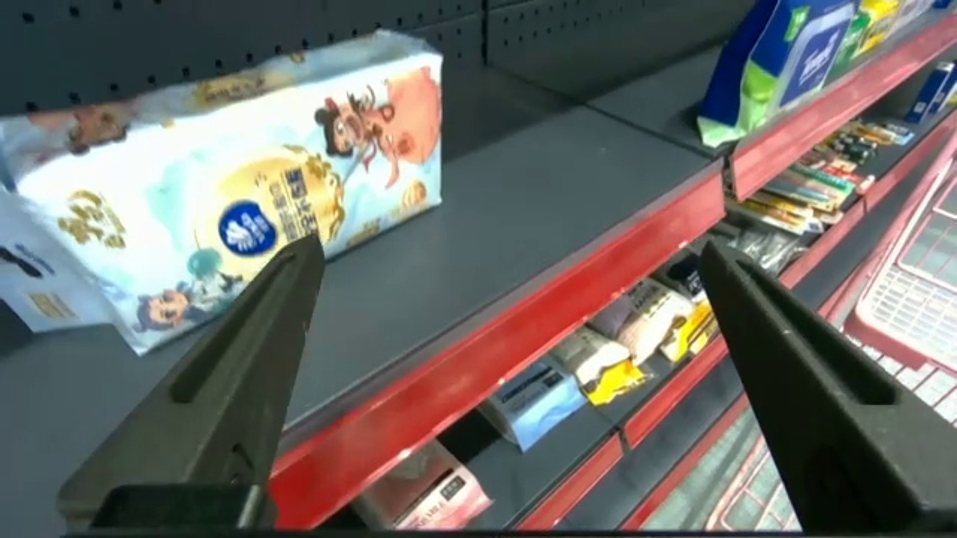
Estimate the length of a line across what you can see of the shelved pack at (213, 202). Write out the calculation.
True size ≈ 20.0 cm
Edge pixels: (54, 240), (440, 150)
Size in the image = √((440 − 54)² + (240 − 150)²) = 396 px
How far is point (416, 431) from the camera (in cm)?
26.5
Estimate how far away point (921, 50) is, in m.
0.642
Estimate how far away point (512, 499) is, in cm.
61.4
